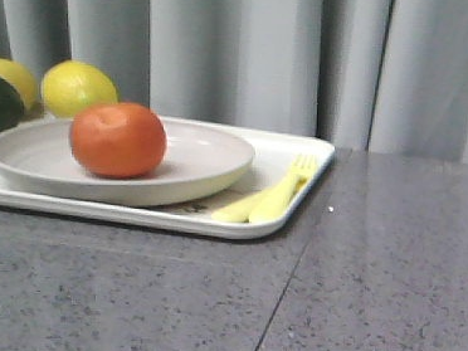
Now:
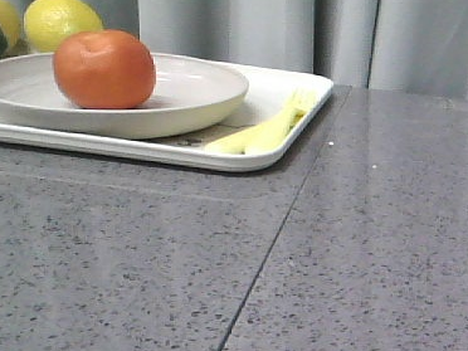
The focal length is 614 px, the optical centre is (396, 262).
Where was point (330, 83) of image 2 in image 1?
[331, 148]
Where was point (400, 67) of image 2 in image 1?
[399, 131]
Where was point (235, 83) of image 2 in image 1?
[242, 151]
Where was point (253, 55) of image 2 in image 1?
[259, 118]
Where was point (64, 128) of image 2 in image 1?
[79, 197]
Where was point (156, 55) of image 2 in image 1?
[166, 122]
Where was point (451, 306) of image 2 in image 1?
out of view
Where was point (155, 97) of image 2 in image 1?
[164, 162]
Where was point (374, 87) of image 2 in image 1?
[373, 150]
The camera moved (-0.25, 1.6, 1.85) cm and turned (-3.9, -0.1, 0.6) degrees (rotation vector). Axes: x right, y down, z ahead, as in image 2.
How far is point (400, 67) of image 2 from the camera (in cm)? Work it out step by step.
In image 1: (399, 131)
Lens distortion: small
With the camera's turn undone = (399, 131) rotated by (3.9, 0.1, -0.6) degrees = (399, 87)
Parallax in y = 87 − 67 = 20 px
Pixels from centre = 87 − 262 = -175 px
Depth = (focal length × move down − pixels from centre × move ahead) / parallax = (614 × 1.6 − (-175) × 1.85) / 20 = (982.4 − (-323.75)) / 20 = 1306.15 / 20 = 65.3 cm
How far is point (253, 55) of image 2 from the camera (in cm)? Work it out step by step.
In image 1: (259, 118)
Lens distortion: small
With the camera's turn undone = (259, 118) rotated by (3.9, 0.1, -0.6) degrees = (256, 75)
Parallax in y = 75 − 55 = 20 px
Pixels from centre = 75 − 262 = -187 px
Depth = (focal length × move down − pixels from centre × move ahead) / parallax = (614 × 1.6 − (-187) × 1.85) / 20 = (982.4 − (-345.95)) / 20 = 1328.35 / 20 = 66.4 cm
